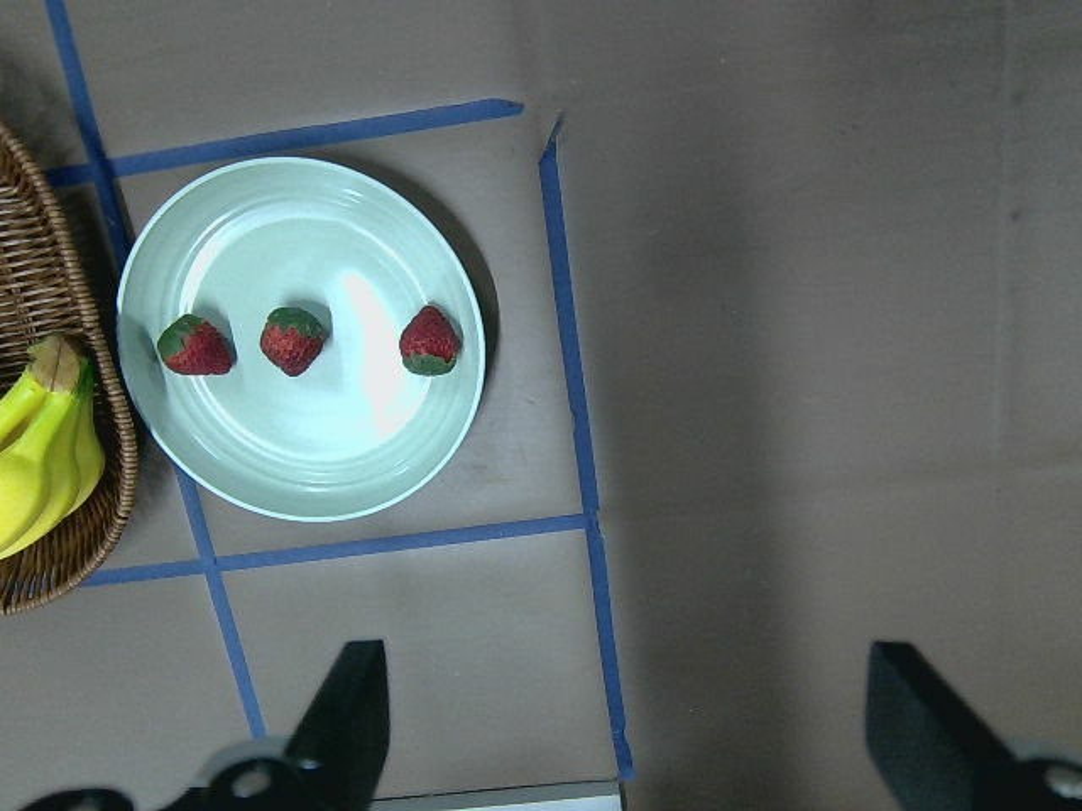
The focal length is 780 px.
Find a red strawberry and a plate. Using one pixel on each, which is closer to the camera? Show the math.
Red strawberry: at (193, 347), depth ≈ 40.9 cm
Plate: at (332, 443), depth ≈ 45.1 cm
Comparison: 40.9 < 45.1
Closer to the camera: red strawberry
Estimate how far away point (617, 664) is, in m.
0.493
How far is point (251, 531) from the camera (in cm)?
47.1
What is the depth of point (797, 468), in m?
0.457
